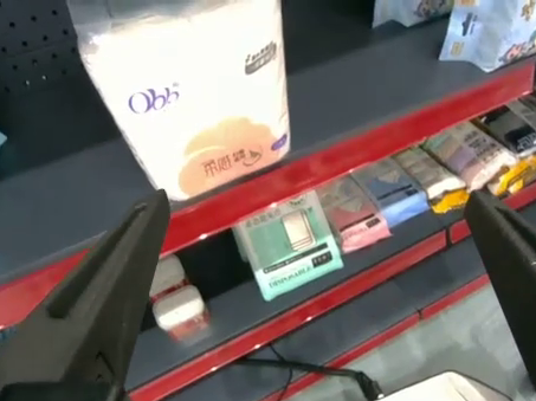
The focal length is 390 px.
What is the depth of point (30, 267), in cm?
36.3
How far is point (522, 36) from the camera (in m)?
0.46
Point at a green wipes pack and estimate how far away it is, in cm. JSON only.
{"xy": [284, 237], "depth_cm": 75.5}
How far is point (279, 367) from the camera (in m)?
1.03
